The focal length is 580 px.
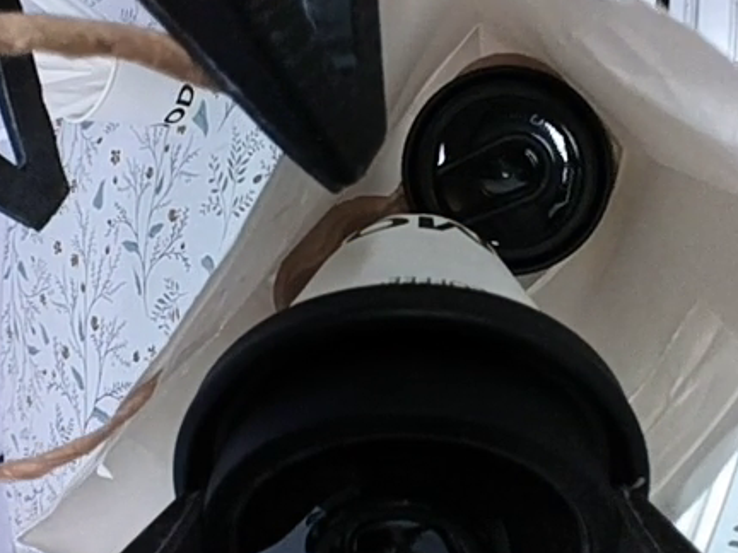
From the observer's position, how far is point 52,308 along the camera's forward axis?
23.80 inches

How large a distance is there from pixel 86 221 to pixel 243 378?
21.83 inches

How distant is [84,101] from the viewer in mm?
406

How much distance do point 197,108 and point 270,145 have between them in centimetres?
9.3

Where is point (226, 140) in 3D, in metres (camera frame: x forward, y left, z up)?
(0.464, 0.119, 0.111)

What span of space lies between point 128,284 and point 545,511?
20.44 inches

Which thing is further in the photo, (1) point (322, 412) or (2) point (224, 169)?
(2) point (224, 169)

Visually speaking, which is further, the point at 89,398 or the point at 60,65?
the point at 89,398

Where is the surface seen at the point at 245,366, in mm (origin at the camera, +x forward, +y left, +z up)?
(89, 19, -14)

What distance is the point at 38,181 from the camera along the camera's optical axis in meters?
0.13

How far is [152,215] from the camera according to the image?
1.676ft

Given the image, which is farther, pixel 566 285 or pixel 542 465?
pixel 566 285

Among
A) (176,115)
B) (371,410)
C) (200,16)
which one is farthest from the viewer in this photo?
(176,115)

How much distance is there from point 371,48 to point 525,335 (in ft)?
0.15

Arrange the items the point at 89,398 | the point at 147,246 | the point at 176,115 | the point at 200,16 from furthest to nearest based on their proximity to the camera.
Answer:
the point at 89,398 > the point at 147,246 > the point at 176,115 > the point at 200,16

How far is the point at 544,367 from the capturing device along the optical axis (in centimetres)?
8.5

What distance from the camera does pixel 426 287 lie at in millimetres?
87

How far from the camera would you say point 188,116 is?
0.48 meters

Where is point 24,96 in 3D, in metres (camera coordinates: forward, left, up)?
(0.127, 0.090, 0.044)

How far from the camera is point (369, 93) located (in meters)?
0.08

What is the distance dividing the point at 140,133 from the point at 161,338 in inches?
7.64

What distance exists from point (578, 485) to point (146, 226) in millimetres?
505

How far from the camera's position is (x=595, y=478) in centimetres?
7.7
